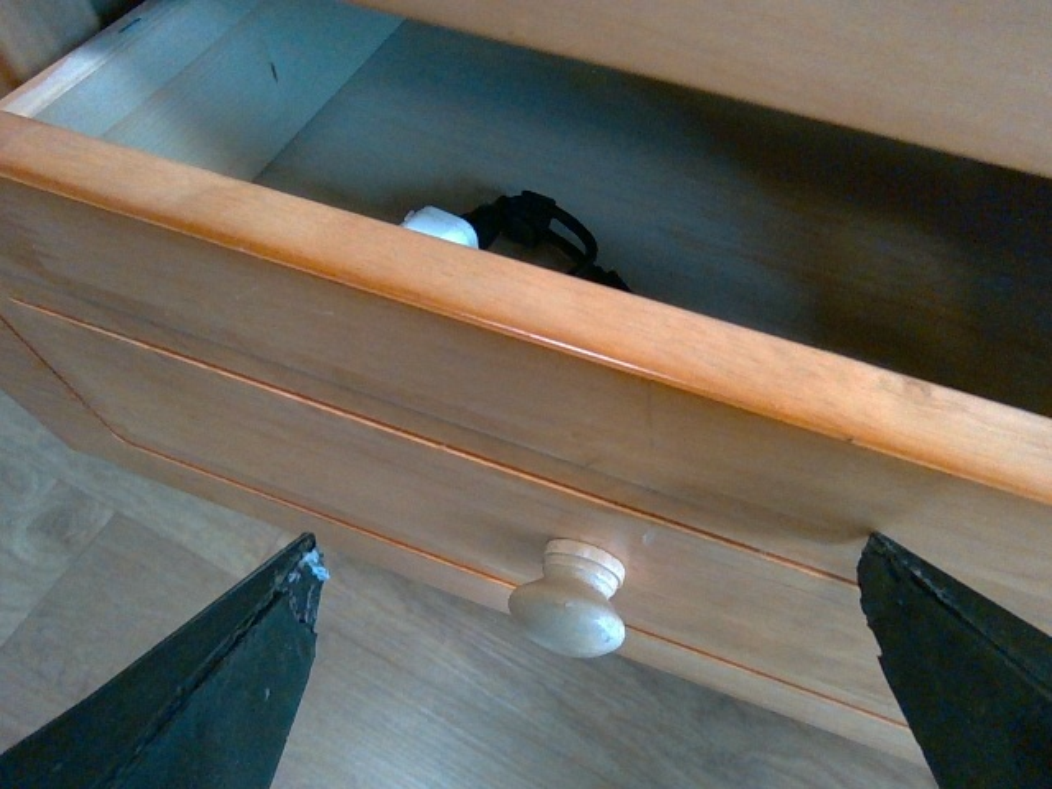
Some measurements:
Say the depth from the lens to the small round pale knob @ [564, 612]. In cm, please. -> 12.4cm.
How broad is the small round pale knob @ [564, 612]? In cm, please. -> Best guess: 2.1cm.
